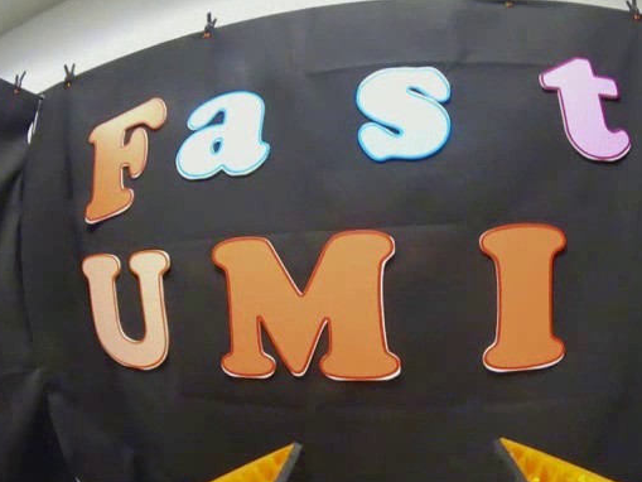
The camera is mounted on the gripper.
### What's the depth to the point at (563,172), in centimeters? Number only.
68

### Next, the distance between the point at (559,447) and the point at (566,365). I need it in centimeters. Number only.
20

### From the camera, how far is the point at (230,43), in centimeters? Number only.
92

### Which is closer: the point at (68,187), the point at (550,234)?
point at (550,234)

